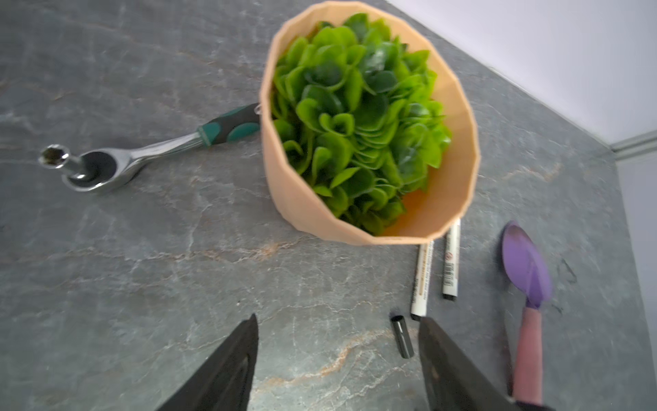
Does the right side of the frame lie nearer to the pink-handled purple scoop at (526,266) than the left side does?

yes

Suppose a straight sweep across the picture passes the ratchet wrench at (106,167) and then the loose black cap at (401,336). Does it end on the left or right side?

right

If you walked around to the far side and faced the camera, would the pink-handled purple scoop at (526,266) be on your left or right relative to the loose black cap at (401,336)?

left

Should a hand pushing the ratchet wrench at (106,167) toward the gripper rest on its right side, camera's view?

no

